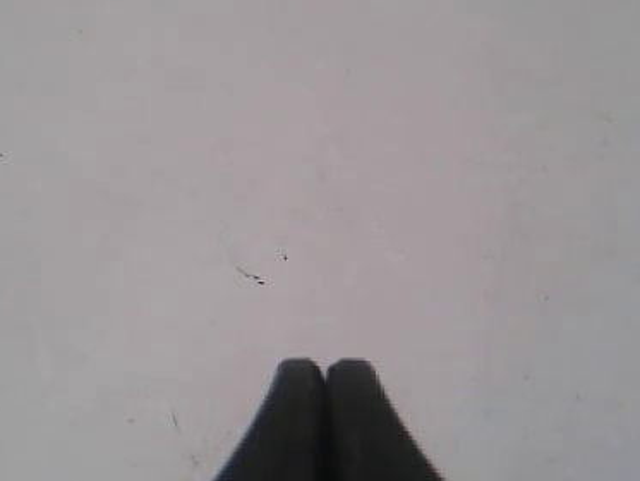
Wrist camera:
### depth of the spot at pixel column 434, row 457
0.261 m

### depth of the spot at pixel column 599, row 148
0.384 m

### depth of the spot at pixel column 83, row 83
0.426 m

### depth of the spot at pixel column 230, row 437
0.267 m

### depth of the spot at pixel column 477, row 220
0.347 m

